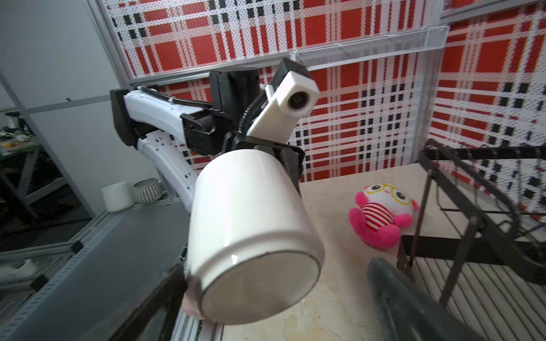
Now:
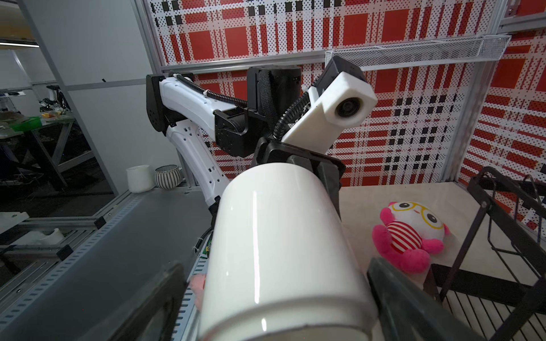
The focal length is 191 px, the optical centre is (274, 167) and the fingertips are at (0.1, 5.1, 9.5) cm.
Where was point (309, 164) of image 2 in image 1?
[271, 151]
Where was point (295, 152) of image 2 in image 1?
[258, 142]
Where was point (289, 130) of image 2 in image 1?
[252, 124]
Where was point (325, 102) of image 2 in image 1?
[279, 97]
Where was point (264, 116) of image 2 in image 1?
[228, 114]
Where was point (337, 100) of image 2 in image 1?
[287, 95]
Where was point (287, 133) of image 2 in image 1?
[251, 127]
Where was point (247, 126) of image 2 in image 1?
[215, 125]
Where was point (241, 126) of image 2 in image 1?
[208, 126]
